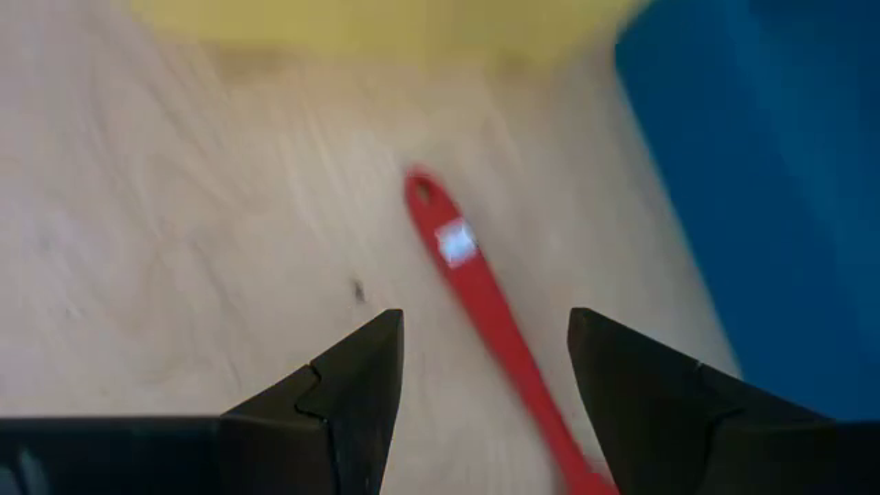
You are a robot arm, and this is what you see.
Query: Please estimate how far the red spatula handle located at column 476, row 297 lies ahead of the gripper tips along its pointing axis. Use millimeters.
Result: 62
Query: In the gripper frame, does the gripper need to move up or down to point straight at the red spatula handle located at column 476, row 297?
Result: down
